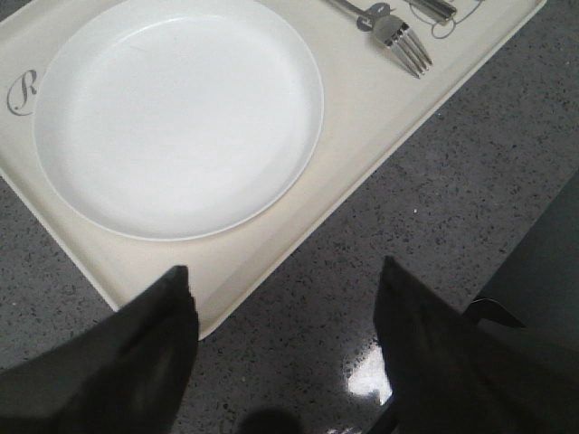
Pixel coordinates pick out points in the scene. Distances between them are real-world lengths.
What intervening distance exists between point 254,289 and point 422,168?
0.434 feet

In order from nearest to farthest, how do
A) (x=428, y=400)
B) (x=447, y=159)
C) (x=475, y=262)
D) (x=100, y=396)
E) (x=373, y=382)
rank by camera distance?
(x=100, y=396), (x=428, y=400), (x=373, y=382), (x=475, y=262), (x=447, y=159)

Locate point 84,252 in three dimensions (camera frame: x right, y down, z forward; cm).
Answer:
(-12.4, 3.4, 26.9)

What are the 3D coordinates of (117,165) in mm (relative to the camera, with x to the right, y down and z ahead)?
(-113, -20, 290)

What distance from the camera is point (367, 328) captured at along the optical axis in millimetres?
255

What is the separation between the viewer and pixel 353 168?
287mm

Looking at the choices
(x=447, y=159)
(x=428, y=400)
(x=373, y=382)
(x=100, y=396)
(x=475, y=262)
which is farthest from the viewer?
(x=447, y=159)

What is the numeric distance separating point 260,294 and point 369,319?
0.214 feet

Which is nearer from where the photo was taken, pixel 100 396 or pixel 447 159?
pixel 100 396

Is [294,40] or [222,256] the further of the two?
[294,40]

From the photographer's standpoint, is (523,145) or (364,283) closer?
(364,283)

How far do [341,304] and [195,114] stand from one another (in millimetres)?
158

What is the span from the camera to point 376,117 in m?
0.30

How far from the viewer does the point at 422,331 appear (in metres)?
0.09

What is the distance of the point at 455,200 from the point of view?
0.923 feet

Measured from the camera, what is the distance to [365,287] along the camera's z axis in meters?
0.26

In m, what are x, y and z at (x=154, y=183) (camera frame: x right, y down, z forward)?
(-0.087, -0.009, 0.286)

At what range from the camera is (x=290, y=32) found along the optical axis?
306 mm

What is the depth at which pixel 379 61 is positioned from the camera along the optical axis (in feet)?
1.04

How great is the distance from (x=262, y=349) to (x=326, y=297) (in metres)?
0.05

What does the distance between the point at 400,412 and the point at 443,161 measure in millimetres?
216

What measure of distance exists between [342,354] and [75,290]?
0.16m

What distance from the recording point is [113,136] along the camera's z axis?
0.976ft
